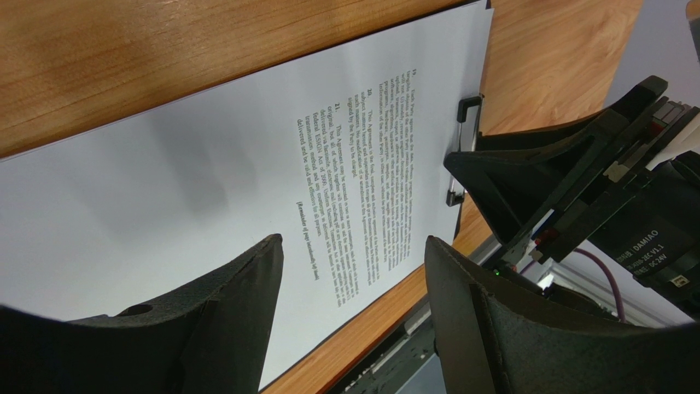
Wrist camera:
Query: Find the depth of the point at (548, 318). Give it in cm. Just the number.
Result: 6.9
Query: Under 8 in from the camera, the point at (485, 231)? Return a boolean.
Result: false
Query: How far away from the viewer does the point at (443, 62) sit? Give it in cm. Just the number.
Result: 21.7
